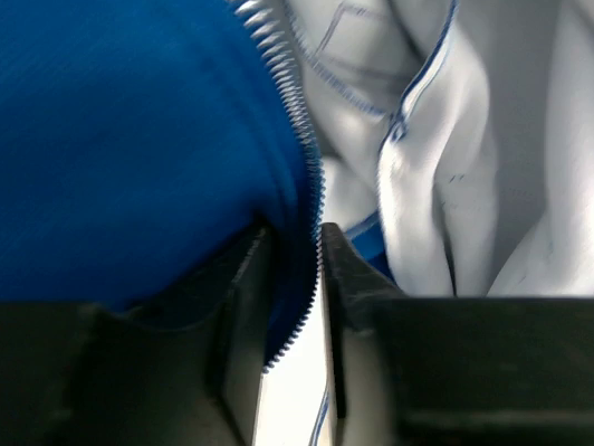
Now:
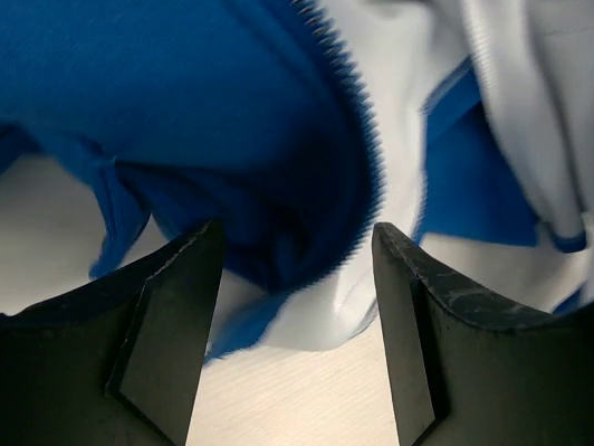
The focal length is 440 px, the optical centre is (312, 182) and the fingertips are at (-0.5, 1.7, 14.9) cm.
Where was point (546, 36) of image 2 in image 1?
[446, 206]
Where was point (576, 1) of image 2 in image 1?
[475, 188]
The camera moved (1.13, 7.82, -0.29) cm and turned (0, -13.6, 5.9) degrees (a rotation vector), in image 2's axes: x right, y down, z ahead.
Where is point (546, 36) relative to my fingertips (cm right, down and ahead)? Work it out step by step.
Same point in image 1: (446, 206)
Lens distortion: small
With the camera's turn undone = (446, 206) rotated by (0, 13.6, -5.9) degrees = (573, 187)
Shift in y = 187 − 36 = 151 px
Pixels from centre = 187 − 182 = 5 px
Depth = (focal length × move down − pixels from centre × move ahead) / shift = (440 × 7.82 − 5 × (-0.29)) / 151 = (3440.8 − (-1.45)) / 151 = 3442.25 / 151 = 22.8 cm
Right of the camera ≈ 12.3 cm
Down from the camera ≈ -7.6 cm
Offset = (right, down, depth) − fingertips = (12.3, -7.6, 22.8) − (-0.5, 1.7, 14.9) = (12.8, -9.3, 7.9) cm
Between the fingers? no
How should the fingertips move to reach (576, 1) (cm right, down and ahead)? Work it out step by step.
Same point in image 1: (475, 188)
Lens distortion: small
With the camera's turn undone = (475, 188) rotated by (0, 13.6, -5.9) degrees = (607, 164)
Shift in y = 164 − 1 = 163 px
Pixels from centre = 164 − 182 = -18 px
Depth = (focal length × move down − pixels from centre × move ahead) / shift = (440 × 7.82 − (-18) × (-0.29)) / 163 = (3440.8 − 5.22) / 163 = 3435.58 / 163 = 21.1 cm
Right of the camera ≈ 12.9 cm
Down from the camera ≈ -8.7 cm
Offset = (right, down, depth) − fingertips = (12.9, -8.7, 21.1) − (-0.5, 1.7, 14.9) = (13.4, -10.4, 6.2) cm
Between the fingers? no
